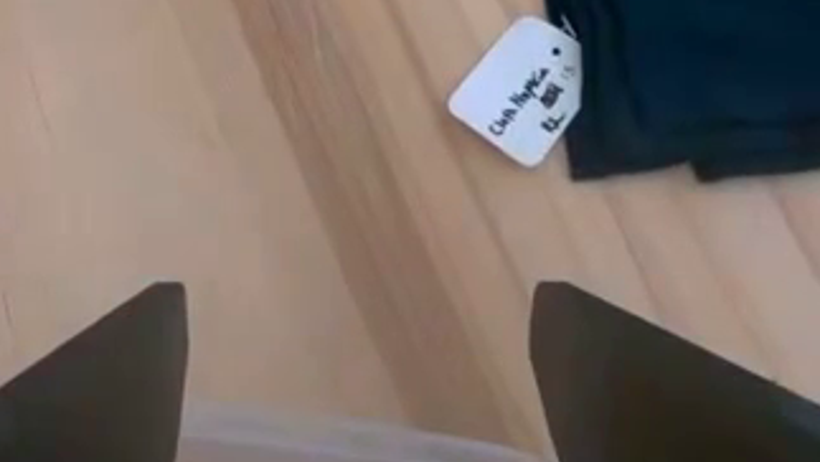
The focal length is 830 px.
1. need width of the white tag seen at (x=516, y=100)
I need it in mm. No need to be exact.
34mm
2. From this vantage point, how far off is the white tag seen at (x=516, y=100) in mm? No need to be exact.
268mm
